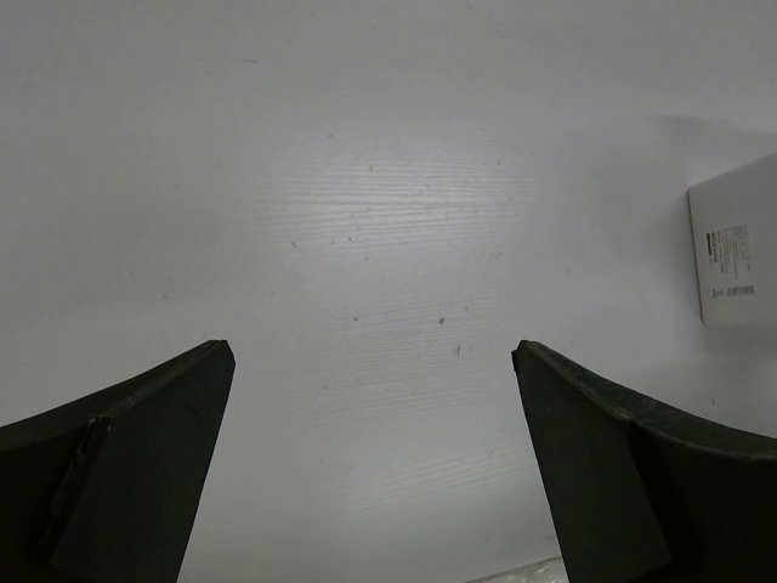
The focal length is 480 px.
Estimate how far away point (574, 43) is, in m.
0.451
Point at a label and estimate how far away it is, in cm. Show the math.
Pixel: (730, 258)
Endpoints: (726, 229), (733, 298)
Size in pixels = √((733 − 726)² + (298 − 229)²) = 69 px
Real size ≈ 6.3 cm
Depth = focal length × real size / size in pixels = 480 × 6.3 / 69 = 43.8 cm
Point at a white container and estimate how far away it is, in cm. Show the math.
Pixel: (732, 205)
Endpoints: (732, 171), (732, 324)
Size in pixels = 324 − 171 = 153 px
Real size ≈ 13.8 cm
Depth = focal length × real size / size in pixels = 480 × 13.8 / 153 = 43.3 cm
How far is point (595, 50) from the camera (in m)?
0.457
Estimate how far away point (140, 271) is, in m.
0.330
